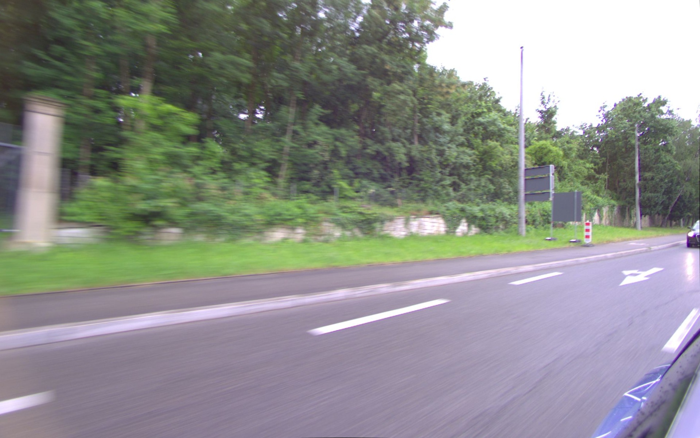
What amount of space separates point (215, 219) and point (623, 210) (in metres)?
48.5

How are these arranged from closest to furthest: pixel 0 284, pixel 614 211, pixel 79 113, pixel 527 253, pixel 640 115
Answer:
pixel 0 284 < pixel 79 113 < pixel 527 253 < pixel 614 211 < pixel 640 115

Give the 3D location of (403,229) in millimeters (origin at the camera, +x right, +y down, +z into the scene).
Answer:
(2771, 672, 17284)

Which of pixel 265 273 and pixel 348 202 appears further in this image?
pixel 348 202

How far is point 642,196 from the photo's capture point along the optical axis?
39360 millimetres

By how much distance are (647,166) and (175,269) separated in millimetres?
50075

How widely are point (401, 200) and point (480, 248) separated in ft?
19.2

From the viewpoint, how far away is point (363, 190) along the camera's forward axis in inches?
675

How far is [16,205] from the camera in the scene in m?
8.70

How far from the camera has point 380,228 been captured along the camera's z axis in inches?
638

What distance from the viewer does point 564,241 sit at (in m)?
19.0

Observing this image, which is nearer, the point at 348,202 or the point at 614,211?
the point at 348,202

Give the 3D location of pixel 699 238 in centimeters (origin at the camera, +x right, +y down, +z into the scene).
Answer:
(2080, 136, 2124)

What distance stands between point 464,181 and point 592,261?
1234 cm

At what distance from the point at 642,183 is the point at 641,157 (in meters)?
2.80

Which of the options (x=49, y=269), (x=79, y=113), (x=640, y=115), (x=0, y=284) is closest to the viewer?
(x=0, y=284)

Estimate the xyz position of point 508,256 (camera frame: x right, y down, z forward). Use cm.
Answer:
(591, 146, 1311)

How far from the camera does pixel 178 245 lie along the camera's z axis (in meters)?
9.97

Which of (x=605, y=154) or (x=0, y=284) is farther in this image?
(x=605, y=154)

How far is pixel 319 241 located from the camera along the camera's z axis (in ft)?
43.8

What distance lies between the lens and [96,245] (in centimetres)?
861

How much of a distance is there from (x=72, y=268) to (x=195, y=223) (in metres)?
4.20

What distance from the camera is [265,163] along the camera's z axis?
49.9 feet
